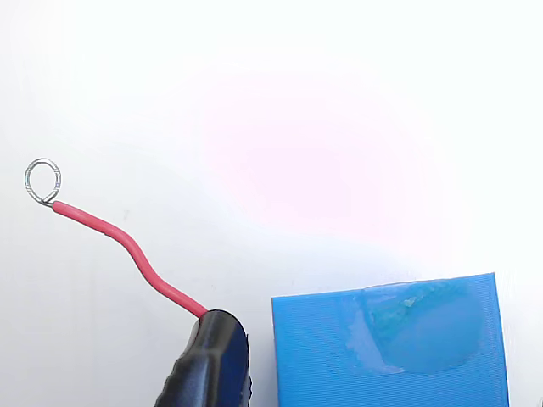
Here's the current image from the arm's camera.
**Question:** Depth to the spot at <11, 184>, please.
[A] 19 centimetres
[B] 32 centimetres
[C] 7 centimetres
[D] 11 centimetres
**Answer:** A

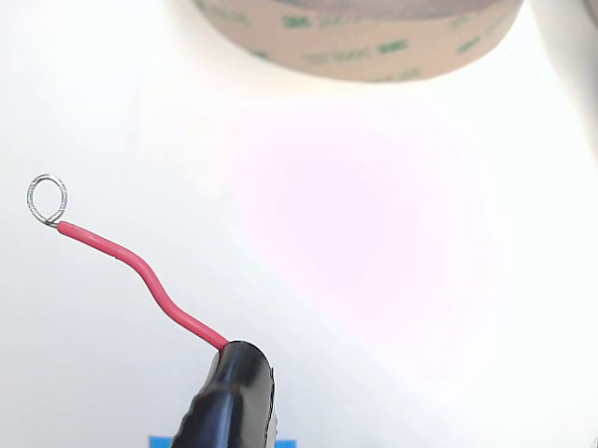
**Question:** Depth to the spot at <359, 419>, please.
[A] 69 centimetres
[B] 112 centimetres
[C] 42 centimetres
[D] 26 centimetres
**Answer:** D

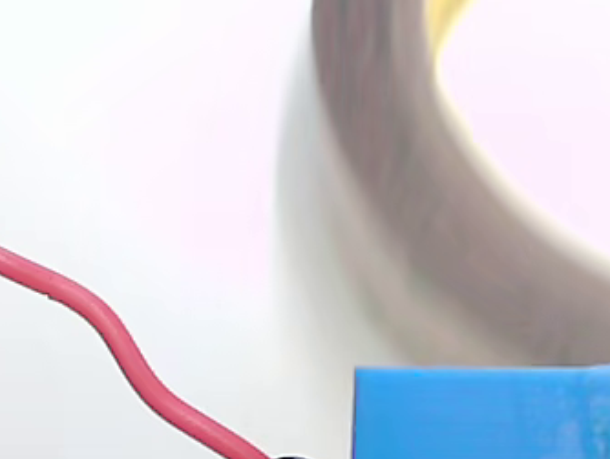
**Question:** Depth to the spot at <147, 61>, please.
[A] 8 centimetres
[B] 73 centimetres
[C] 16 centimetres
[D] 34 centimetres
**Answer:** D

